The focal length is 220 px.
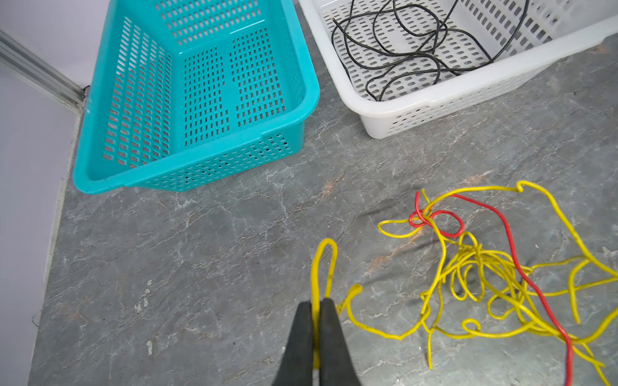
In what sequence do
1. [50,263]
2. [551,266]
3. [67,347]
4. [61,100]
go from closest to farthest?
[551,266] < [67,347] < [50,263] < [61,100]

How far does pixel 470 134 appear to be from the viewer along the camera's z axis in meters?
0.272

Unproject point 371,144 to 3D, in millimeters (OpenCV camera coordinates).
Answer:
(82, -60, 293)

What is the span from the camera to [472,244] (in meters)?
0.232

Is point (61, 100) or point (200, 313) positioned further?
point (61, 100)

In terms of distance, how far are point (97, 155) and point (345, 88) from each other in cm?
27.3

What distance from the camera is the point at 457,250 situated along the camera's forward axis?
235 mm

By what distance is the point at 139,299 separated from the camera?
28.8 centimetres

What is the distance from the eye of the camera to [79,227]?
34.5 centimetres

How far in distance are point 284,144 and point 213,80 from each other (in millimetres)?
228

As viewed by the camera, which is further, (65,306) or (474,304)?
(65,306)

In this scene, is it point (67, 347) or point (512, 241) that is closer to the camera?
point (512, 241)

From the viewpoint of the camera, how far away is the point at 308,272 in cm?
25.7

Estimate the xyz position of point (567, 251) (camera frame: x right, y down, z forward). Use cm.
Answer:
(25.1, 5.3, 21.6)

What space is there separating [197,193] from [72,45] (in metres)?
0.406

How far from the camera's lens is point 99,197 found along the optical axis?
1.169 feet

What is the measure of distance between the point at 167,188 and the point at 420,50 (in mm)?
394

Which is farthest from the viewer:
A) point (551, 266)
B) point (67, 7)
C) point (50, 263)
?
point (67, 7)

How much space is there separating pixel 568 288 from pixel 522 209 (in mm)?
73

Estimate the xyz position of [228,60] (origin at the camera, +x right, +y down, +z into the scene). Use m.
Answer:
(-0.145, -0.224, 0.399)

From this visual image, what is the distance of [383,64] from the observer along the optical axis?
324mm

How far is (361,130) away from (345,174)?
0.064m

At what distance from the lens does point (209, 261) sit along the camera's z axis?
285 millimetres
